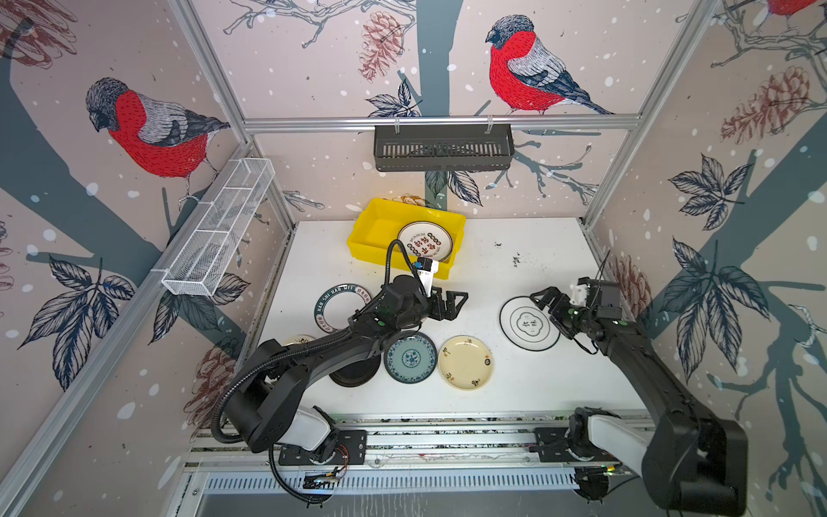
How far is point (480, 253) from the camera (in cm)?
113.8
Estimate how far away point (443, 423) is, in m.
0.802
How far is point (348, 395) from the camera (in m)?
0.830
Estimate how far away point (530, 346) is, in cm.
89.4
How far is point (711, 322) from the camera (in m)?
0.728
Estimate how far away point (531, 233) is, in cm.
122.5
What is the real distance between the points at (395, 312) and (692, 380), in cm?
77.9
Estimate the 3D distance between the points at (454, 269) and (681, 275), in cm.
63.3
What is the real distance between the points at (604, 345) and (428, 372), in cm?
44.3
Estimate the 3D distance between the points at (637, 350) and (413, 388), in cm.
52.8
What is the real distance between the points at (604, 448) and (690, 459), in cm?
22.4
